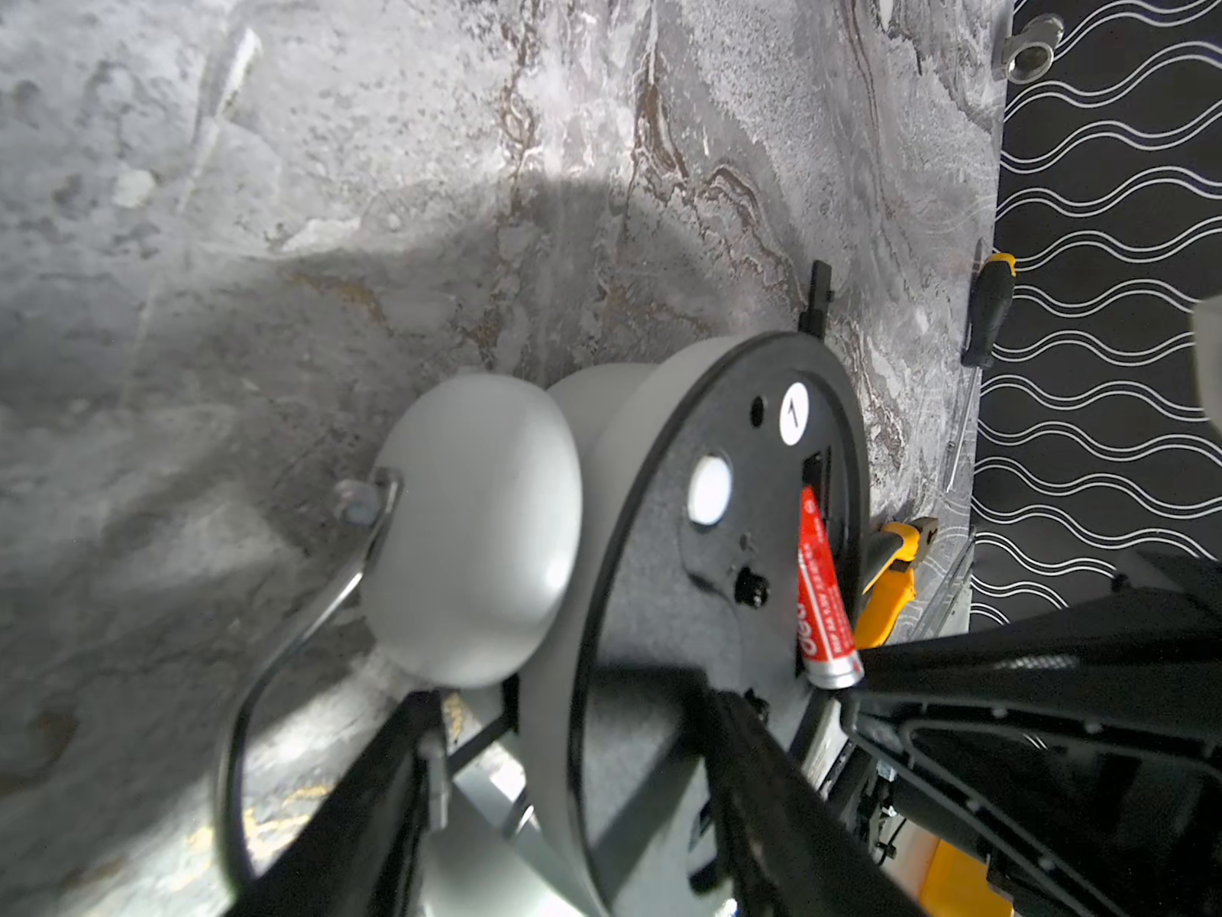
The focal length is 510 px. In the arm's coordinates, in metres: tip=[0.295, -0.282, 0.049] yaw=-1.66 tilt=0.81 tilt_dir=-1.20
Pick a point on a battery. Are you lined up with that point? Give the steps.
Battery: at (824, 628)
Spot straight below the gripper: (577, 724)
Error right in the image ≈ 0.072 m
Error up in the image ≈ -0.002 m
Image right, in the arm's axes = (cos(yaw), sin(yaw)) = (cos(-1.66), sin(-1.66)) = (-0.089, -0.996)
Image up, in the arm's axes = (-sin(yaw), cos(yaw)) = (0.996, -0.089)
Move = error right * image right + error up * image up = 0.072 * (-0.089, -0.996) + (-0.002) * (0.996, -0.089) = (-0.008, -0.072) m
Goal = tip + move = (0.295, -0.282) + (-0.008, -0.072) = (0.287, -0.354) m
Length of the move = sqrt((-0.008)^2 + (-0.072)^2) = 0.072 m
Lined up (within 0.02 m)? 0.072 >= 0.02, so no
